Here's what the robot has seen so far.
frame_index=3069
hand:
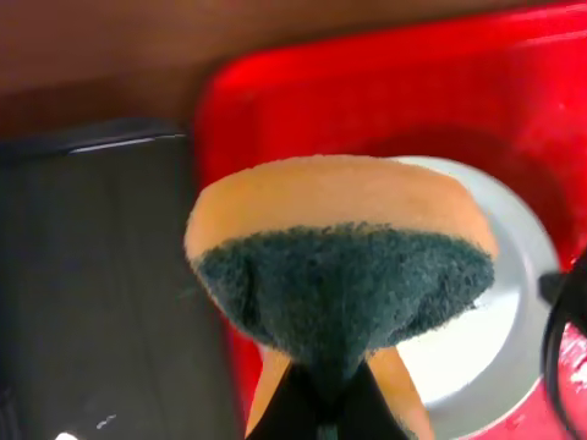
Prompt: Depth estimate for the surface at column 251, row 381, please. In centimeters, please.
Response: Approx. 27.4 centimetres

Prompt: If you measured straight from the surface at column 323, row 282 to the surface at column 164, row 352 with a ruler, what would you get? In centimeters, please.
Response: Approx. 24.9 centimetres

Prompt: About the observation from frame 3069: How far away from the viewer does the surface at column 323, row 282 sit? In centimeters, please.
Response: Approx. 6.9 centimetres

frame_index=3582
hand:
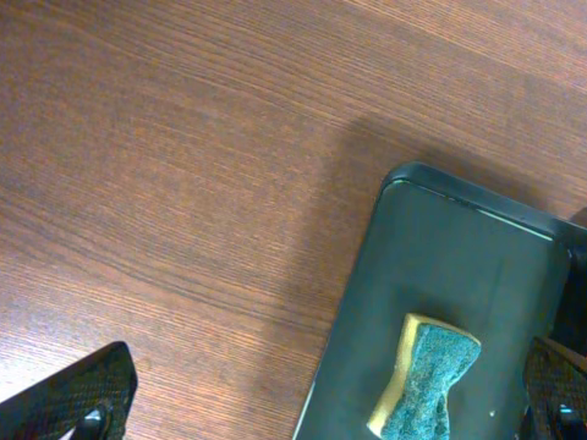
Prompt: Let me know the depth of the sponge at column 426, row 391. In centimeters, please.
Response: Approx. 28.0 centimetres

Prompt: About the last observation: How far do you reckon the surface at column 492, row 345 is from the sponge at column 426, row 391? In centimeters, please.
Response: Approx. 7.3 centimetres

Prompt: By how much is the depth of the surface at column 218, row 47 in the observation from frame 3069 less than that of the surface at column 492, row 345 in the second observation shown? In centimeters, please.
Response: 4.0 centimetres

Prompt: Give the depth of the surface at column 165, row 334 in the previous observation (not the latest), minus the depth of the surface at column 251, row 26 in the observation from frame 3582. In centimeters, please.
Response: -4.3 centimetres

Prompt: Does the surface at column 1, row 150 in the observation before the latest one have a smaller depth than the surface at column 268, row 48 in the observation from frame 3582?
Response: Yes

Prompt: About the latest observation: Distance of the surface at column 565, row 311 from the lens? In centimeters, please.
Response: Approx. 30.1 centimetres

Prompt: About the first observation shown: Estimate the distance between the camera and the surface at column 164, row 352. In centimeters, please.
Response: Approx. 28.5 centimetres

